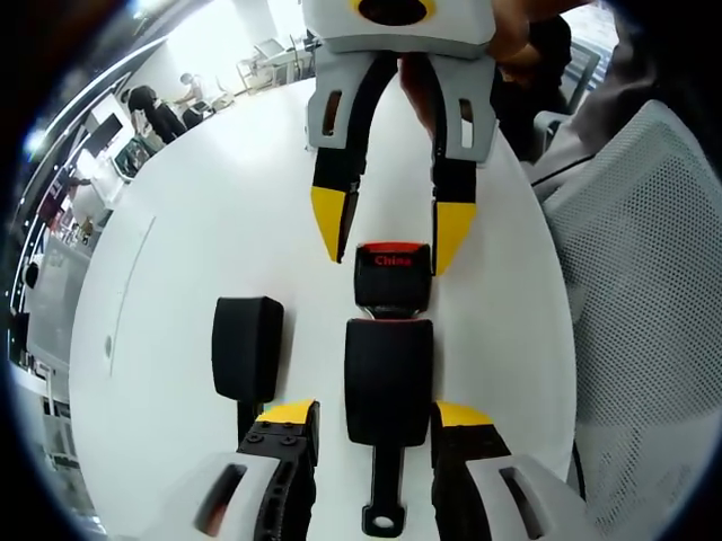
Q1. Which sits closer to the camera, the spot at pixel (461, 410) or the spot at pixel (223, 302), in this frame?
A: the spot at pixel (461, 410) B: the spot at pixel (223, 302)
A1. A

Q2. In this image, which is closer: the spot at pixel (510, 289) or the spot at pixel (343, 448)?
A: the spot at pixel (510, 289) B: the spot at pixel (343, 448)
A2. B

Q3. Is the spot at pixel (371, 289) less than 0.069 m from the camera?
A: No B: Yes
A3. A

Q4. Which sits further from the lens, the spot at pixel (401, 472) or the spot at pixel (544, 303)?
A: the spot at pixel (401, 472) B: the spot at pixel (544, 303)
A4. B

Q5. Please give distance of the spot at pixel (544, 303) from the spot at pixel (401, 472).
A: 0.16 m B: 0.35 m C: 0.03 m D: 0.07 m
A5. A

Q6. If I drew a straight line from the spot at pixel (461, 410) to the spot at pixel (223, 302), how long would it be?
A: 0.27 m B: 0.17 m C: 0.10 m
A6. B

